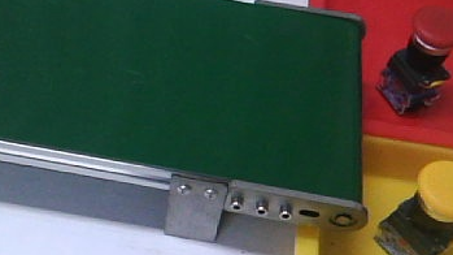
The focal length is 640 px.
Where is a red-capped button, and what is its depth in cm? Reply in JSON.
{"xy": [439, 27], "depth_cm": 43.4}
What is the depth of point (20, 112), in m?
0.374
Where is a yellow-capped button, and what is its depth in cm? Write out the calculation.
Pixel: (451, 190)
Edges: (451, 161), (451, 221)
Size in the image = 221 - 161 = 60 px
Physical size ~ 3.6 cm
Depth = focal length * physical size / size in the image = 640 * 3.6 / 60 = 38.4 cm
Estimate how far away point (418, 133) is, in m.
0.441
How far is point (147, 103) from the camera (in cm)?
38.6
